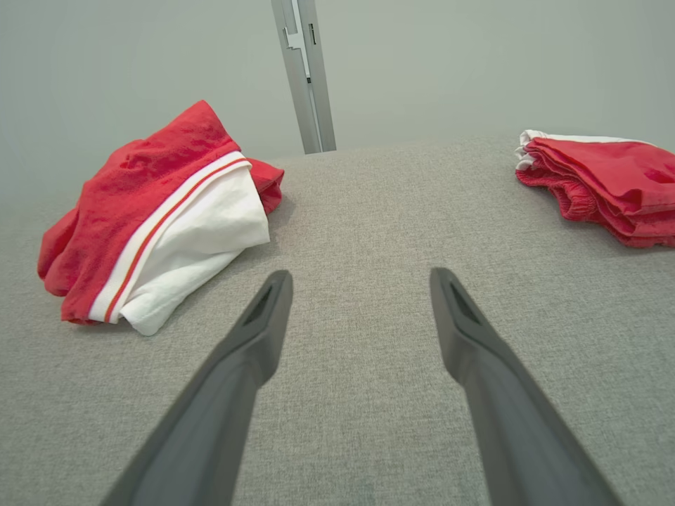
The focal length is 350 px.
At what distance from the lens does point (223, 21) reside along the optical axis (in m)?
0.64

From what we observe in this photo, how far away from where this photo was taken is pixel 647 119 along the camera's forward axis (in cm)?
71.4

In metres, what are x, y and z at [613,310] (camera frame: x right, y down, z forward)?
(0.176, 0.037, 0.212)

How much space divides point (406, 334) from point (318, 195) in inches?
7.59

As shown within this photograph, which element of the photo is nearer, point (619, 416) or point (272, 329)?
point (272, 329)

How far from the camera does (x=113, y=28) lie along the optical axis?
0.65 m

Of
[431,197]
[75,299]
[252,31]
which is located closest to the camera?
[75,299]

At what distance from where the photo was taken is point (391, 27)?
2.110ft

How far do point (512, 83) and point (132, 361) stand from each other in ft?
2.62

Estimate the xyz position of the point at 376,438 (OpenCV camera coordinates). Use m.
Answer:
(0.020, 0.097, 0.179)

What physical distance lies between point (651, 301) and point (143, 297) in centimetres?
33.7

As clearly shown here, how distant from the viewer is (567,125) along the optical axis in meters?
0.73

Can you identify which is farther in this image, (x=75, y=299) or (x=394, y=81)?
(x=394, y=81)

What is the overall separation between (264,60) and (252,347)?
0.73m

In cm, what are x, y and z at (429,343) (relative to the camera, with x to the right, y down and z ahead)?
(5.7, 5.6, 21.2)

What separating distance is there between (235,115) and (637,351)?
0.76m

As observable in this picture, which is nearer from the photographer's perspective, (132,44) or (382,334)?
(382,334)

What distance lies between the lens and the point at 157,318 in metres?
0.24

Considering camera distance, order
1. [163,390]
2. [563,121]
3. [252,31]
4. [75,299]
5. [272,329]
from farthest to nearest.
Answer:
[563,121] → [252,31] → [75,299] → [163,390] → [272,329]

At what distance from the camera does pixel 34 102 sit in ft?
2.39

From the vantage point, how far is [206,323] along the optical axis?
0.24 m

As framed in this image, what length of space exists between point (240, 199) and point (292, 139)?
1.817 feet

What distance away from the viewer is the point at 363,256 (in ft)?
0.91
